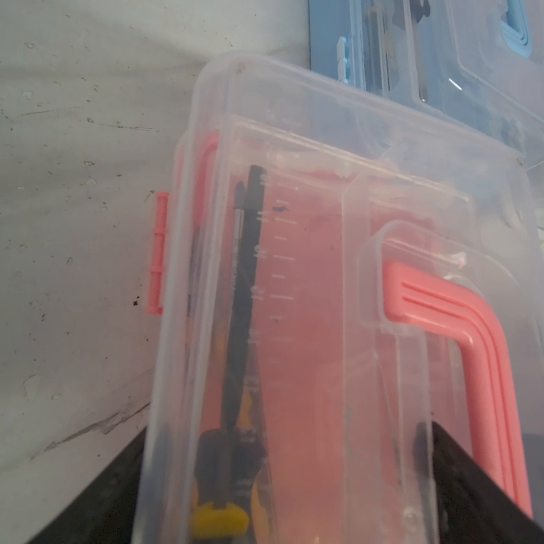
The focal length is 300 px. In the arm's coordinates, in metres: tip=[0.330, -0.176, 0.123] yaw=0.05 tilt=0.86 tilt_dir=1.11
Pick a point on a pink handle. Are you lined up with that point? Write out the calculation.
Pink handle: pixel (474, 348)
Where the gripper would land if lowered straight down: (208, 397)
Error right in the image: about 0.046 m
Error up in the image: about 0.026 m
Image right, in the arm's axes = (cos(yaw), sin(yaw)) = (cos(0.05), sin(0.05)) = (0.999, 0.050)
Image up, in the arm's axes = (-sin(yaw), cos(yaw)) = (-0.050, 0.999)
Move = error right * image right + error up * image up = 0.046 * (0.999, 0.050) + 0.026 * (-0.050, 0.999) = (0.045, 0.028) m
Target = tip + move = (0.330, -0.176) + (0.045, 0.028) = (0.375, -0.148) m
Distance to move = sqrt(0.045^2 + 0.028^2) = 0.053 m
Lined up (within 0.02 m)? 0.053 >= 0.02, so no
